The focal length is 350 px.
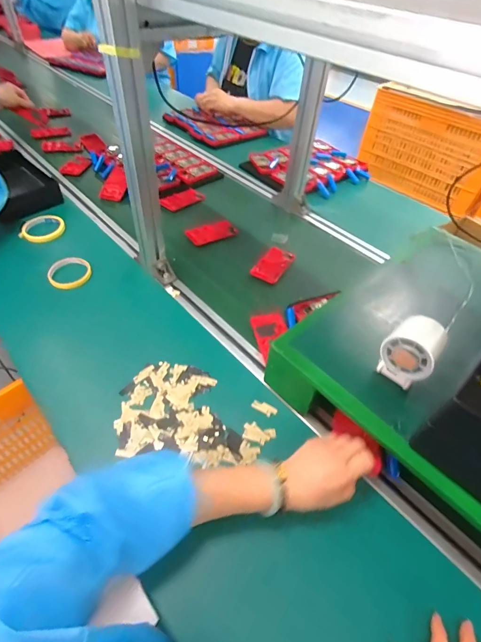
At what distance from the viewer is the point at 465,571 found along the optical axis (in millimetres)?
413

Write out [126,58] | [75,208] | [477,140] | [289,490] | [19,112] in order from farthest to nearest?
[477,140] → [19,112] → [75,208] → [126,58] → [289,490]

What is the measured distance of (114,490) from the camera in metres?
0.35

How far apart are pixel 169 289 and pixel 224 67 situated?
1.05 m

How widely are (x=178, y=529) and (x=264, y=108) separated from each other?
125.8 centimetres

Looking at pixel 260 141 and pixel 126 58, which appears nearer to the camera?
pixel 126 58

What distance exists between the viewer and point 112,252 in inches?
30.44

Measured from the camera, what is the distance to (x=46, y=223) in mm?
819

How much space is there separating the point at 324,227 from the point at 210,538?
747 millimetres

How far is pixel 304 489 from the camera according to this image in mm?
411

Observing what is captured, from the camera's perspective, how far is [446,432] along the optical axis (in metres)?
0.50

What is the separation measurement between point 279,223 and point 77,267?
0.50 m

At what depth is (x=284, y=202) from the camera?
94.2 centimetres

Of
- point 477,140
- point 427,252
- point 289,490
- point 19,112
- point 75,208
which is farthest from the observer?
point 477,140

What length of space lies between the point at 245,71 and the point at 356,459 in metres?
1.33

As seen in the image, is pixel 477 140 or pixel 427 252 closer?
pixel 427 252

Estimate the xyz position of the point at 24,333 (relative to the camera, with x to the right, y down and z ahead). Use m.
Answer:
(-0.472, 0.029, 0.753)

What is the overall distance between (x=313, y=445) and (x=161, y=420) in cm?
22.9

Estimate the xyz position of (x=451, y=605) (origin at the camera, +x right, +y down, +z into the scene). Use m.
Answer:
(0.239, 0.322, 0.394)

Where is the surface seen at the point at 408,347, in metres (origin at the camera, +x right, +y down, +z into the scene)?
(0.200, 0.032, 0.417)

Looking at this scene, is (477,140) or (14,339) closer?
(14,339)

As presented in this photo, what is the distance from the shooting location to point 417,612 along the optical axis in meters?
0.39

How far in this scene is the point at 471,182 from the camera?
1579mm
